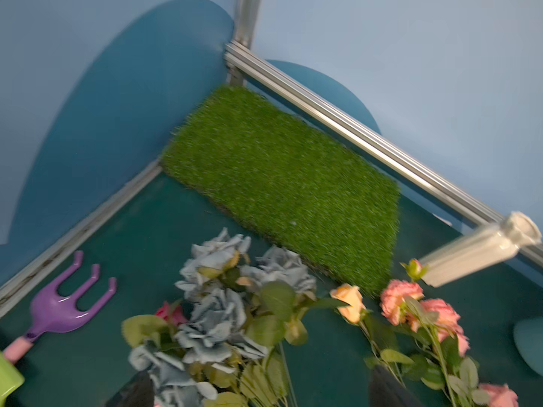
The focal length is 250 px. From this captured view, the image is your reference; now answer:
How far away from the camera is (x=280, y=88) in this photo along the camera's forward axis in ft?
1.869

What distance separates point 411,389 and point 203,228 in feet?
1.344

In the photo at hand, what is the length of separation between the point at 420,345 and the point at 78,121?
60.6cm

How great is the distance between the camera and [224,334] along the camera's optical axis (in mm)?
250

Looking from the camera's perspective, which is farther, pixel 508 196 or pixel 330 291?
pixel 508 196

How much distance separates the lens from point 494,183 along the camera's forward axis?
540 millimetres

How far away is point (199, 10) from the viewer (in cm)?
44.8

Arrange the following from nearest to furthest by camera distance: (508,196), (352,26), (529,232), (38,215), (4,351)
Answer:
(4,351)
(38,215)
(529,232)
(352,26)
(508,196)

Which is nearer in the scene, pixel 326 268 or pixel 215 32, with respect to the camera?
pixel 326 268

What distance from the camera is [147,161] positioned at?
0.484 meters

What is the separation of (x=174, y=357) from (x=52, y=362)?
0.171 meters

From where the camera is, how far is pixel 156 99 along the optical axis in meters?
0.440

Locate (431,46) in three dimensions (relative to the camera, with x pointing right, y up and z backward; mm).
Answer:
(267, 244, -463)

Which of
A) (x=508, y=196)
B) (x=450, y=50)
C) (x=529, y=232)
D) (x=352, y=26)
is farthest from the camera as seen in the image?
(x=508, y=196)

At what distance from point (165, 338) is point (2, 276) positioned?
0.833 ft

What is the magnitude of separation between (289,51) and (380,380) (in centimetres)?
60.2

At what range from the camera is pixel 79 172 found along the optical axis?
356 millimetres

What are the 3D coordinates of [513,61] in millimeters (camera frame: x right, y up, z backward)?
(373, 203, -431)

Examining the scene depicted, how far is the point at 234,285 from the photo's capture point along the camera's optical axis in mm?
302

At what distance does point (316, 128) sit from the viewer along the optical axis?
61.5 cm

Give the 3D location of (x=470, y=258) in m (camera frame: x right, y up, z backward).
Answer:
(0.324, -0.086, -0.422)

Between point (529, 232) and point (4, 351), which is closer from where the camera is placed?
point (4, 351)

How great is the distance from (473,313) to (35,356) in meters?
0.708
